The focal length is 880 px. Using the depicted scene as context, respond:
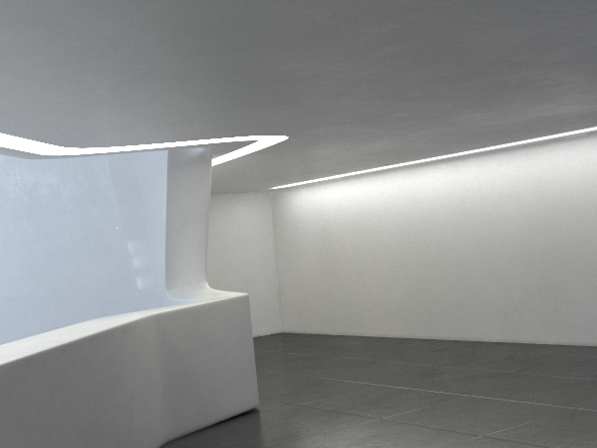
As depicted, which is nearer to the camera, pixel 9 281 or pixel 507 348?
pixel 507 348

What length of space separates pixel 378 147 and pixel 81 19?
1015 cm

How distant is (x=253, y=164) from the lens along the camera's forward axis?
51.9 feet

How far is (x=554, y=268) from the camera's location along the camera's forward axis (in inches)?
659

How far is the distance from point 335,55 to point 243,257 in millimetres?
16238

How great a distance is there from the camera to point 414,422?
1108cm

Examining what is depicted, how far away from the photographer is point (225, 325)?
40.9 ft

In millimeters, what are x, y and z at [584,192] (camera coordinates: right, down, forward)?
(5192, -570, 16145)

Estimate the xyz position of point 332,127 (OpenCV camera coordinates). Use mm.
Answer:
(444, -1269, 11563)

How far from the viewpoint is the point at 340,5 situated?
18.4 feet

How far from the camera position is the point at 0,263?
1844 centimetres

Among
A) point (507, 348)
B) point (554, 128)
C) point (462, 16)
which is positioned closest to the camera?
point (462, 16)

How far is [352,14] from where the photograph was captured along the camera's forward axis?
19.3 feet

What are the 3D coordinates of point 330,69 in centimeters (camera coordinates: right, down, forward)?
(28, -135, 771)

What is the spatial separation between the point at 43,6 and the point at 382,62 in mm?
3683

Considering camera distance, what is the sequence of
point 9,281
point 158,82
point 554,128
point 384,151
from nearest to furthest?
point 158,82 < point 554,128 < point 384,151 < point 9,281

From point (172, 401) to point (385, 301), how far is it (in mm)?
9810

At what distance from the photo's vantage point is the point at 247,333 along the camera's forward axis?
42.3 feet

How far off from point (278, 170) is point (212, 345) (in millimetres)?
6138

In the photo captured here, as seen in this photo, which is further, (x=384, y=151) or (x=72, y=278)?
(x=72, y=278)

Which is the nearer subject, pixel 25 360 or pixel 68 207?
pixel 25 360

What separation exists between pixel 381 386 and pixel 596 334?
4671 mm

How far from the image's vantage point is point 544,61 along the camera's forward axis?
849 cm
